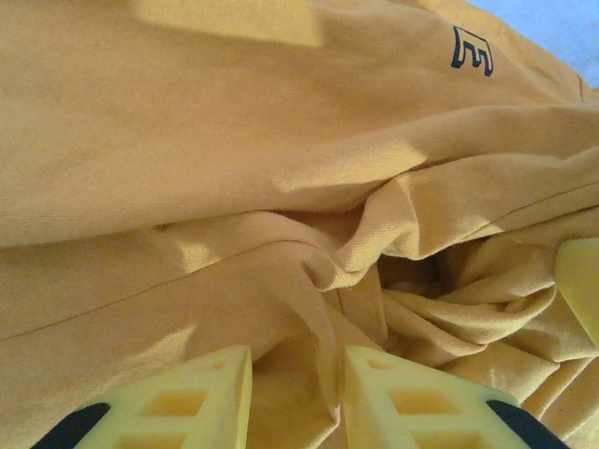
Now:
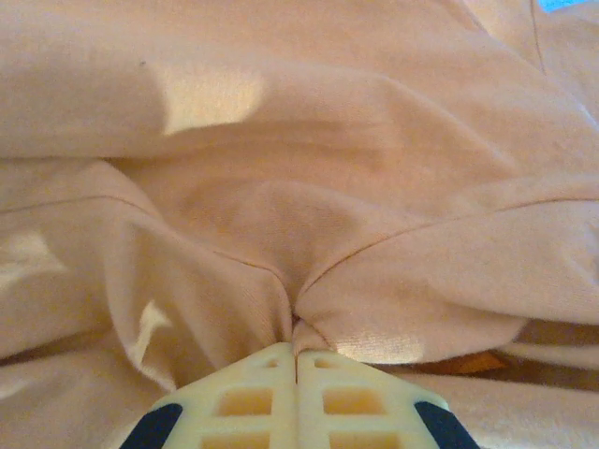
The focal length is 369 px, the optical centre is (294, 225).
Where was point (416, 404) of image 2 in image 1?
on the gripper
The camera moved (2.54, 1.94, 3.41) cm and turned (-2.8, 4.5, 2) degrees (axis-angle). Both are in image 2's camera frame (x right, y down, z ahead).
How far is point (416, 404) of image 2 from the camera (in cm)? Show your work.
Same point in image 1: it moves with the camera, so can't triangulate
Estimated depth ≈ 6.3 cm
